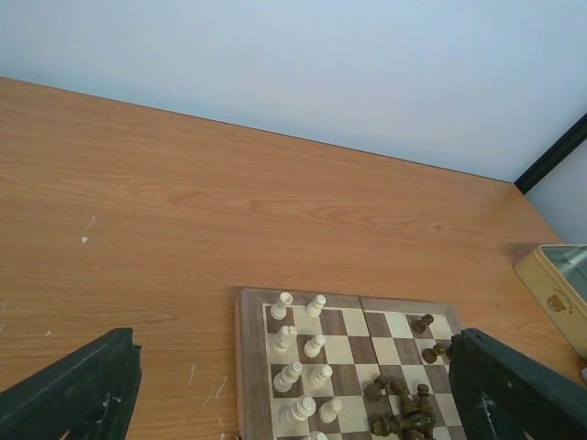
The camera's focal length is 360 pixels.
**Can you estimate how far pixel x=404, y=302 is from pixel x=24, y=194? I need it in inches. Number only.**
18.2

**Give me the depth of pixel x=404, y=302. I need it in inches. Number only.**
17.6

**How much farther from the camera is pixel x=280, y=156 than pixel x=169, y=240? I need it in inches. Number only.**
7.7

**Need depth of pixel x=383, y=240 from the camera. I need it in inches. Number only.**
21.9

**How far does the camera sit from pixel x=326, y=46? I need it in inches. Number only.**
23.2

